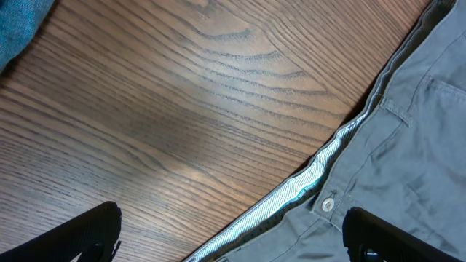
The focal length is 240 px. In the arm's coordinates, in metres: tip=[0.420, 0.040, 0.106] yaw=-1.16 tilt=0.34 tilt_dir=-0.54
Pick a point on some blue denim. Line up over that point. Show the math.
Blue denim: at (23, 13)
Going straight down, the gripper lands at: (195, 138)
Offset right in the image ≈ -0.095 m
Offset up in the image ≈ 0.086 m
Image right, in the arm's axes = (cos(yaw), sin(yaw)) = (cos(-1.16), sin(-1.16)) = (0.399, -0.917)
Image up, in the arm's axes = (-sin(yaw), cos(yaw)) = (0.917, 0.399)
Move = offset right × image right + offset up × image up = -0.095 × (0.399, -0.917) + 0.086 × (0.917, 0.399) = (0.041, 0.121) m
Goal = tip + move = (0.420, 0.040) + (0.041, 0.121) = (0.461, 0.161) m
Length of the move = √(0.041² + 0.121²) = 0.128 m
Lined up before the move (within 0.02 m)? 0.128 ≥ 0.02, so no
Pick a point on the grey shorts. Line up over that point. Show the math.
Grey shorts: at (387, 168)
Going straight down, the gripper lands at: (195, 138)
Offset right in the image ≈ 0.220 m
Offset up in the image ≈ -0.052 m
Image right, in the arm's axes = (cos(yaw), sin(yaw)) = (cos(-1.16), sin(-1.16)) = (0.399, -0.917)
Image up, in the arm's axes = (-sin(yaw), cos(yaw)) = (0.917, 0.399)
Move = offset right × image right + offset up × image up = 0.220 × (0.399, -0.917) + (-0.052) × (0.917, 0.399) = (0.040, -0.222) m
Goal = tip + move = (0.420, 0.040) + (0.040, -0.222) = (0.460, -0.182) m
Length of the move = √(0.040² + (-0.222)²) = 0.226 m
Lined up before the move (within 0.02 m)? 0.226 ≥ 0.02, so no
